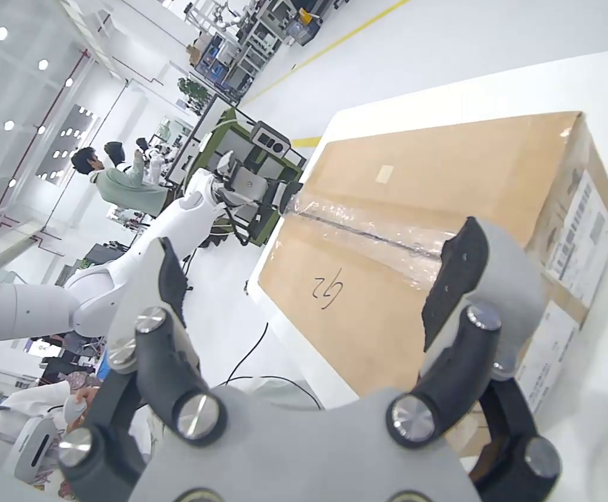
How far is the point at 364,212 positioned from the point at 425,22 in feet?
7.57

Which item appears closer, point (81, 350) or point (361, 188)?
point (361, 188)

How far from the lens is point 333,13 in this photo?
3.54m

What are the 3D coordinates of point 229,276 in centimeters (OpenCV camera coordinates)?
(-67.3, 22.4, 253.8)

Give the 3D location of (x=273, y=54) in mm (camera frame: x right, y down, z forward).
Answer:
(-611, -3686, 4899)

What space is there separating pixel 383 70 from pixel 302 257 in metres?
2.18

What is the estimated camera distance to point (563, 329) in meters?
0.22

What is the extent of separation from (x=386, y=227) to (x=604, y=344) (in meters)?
0.22

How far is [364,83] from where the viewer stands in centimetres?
207.3

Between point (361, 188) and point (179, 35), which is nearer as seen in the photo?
point (361, 188)

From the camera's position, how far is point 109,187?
2336 mm

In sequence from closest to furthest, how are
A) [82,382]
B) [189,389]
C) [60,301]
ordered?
[189,389] < [60,301] < [82,382]

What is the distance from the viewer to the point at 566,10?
941 millimetres

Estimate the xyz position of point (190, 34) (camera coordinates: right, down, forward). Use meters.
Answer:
(-2.020, -3.781, 4.513)

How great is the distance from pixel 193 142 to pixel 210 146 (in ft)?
0.78

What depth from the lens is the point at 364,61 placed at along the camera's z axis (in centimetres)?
222.4

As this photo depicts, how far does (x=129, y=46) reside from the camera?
495.2cm

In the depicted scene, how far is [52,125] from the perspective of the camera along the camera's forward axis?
17.007 ft

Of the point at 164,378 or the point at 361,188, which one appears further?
the point at 361,188

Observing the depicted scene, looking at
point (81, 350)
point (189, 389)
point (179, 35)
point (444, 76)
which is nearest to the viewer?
point (189, 389)

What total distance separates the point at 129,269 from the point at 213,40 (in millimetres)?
5756

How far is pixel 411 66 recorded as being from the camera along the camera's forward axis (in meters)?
1.68

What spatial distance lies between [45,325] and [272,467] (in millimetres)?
608
